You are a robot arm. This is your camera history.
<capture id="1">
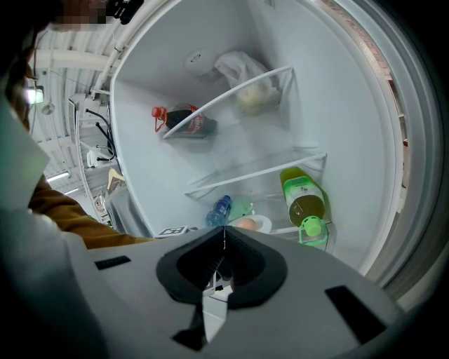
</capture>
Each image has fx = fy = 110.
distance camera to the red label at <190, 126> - 13.1 inches
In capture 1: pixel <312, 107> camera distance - 6.2 inches
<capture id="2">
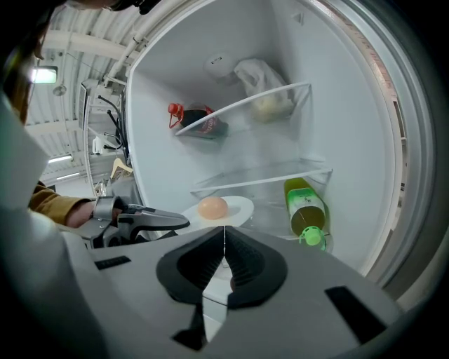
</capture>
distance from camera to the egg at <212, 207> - 6.8 inches
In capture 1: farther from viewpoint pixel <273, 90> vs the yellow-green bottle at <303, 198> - Pixel <273, 90>
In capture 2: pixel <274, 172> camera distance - 19.5 inches
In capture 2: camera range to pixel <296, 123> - 13.6 inches
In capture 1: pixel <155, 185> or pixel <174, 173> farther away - Pixel <174, 173>
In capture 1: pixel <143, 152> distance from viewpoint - 9.7 inches
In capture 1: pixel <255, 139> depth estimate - 18.9 inches
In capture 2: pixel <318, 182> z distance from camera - 10.2 inches
